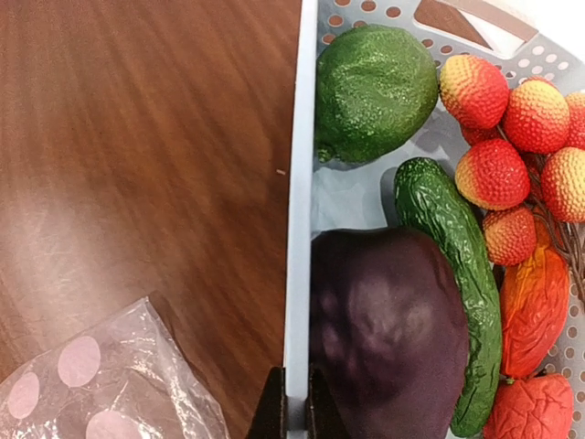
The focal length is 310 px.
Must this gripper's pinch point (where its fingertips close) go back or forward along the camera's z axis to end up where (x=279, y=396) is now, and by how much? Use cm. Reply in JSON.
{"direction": "back", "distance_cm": 1.8}

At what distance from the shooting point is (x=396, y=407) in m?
0.094

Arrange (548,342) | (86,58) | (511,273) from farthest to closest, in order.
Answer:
1. (86,58)
2. (511,273)
3. (548,342)

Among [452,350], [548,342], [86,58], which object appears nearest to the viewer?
[452,350]

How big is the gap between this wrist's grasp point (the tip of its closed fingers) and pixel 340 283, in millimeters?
37

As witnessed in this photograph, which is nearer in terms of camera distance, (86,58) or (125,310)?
(125,310)

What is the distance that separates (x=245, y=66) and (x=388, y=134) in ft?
0.360

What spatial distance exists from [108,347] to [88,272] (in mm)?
46

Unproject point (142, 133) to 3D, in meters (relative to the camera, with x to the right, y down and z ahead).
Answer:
(-0.095, -0.052, 0.170)

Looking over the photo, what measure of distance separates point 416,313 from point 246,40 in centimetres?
19.5

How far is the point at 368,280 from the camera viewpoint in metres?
0.104

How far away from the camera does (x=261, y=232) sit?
0.170 m

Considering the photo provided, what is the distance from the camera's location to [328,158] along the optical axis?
0.491 ft

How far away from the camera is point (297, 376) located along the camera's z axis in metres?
0.076

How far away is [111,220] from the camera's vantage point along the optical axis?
160 mm

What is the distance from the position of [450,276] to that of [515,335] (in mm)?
73

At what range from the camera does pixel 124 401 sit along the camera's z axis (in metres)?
0.144

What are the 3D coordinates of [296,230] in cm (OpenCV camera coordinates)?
(0.0, 0.4, 8.8)

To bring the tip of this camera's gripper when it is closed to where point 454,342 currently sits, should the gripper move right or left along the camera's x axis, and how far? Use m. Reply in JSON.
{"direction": "right", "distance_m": 0.057}

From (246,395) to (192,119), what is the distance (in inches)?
6.51

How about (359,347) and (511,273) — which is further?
(511,273)

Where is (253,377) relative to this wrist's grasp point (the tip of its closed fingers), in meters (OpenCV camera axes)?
(-0.026, 0.034, 0.064)

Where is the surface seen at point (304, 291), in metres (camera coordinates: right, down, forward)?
(0.002, 0.020, 0.084)

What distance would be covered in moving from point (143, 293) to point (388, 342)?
0.433ft

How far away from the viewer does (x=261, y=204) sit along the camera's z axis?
0.172m

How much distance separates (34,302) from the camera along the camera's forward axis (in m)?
0.145
